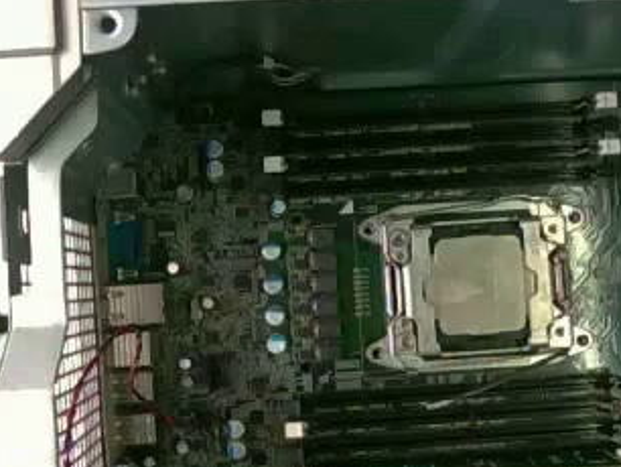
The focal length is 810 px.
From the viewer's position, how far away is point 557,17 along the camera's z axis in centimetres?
25.6

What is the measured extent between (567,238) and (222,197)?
15.6 centimetres

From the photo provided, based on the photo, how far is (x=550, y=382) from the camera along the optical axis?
0.361m

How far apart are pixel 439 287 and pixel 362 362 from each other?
48mm

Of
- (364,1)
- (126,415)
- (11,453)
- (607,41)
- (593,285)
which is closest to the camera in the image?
(11,453)

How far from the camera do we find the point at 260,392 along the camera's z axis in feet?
1.164

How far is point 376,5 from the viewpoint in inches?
9.12

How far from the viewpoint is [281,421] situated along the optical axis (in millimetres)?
354

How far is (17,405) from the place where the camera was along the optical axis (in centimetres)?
20.4

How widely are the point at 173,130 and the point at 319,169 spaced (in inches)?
2.62

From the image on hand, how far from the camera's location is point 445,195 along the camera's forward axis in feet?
1.191

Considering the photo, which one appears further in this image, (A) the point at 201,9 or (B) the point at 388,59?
(B) the point at 388,59

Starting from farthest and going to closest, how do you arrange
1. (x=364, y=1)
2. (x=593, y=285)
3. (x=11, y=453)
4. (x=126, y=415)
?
1. (x=593, y=285)
2. (x=126, y=415)
3. (x=364, y=1)
4. (x=11, y=453)

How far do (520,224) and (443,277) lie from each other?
0.140 feet

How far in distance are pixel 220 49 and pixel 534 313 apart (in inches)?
7.25

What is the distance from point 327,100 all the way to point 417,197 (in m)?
0.059

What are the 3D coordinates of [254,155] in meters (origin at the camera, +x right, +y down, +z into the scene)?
(-0.025, -0.034, 0.357)

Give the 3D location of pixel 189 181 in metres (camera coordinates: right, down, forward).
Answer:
(-0.053, -0.023, 0.357)

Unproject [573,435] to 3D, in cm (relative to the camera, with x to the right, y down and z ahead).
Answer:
(11.7, 9.0, 35.7)

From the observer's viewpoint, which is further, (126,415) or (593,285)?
(593,285)

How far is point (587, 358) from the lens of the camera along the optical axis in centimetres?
36.3

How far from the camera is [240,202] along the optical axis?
358 millimetres

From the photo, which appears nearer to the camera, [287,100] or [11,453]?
[11,453]
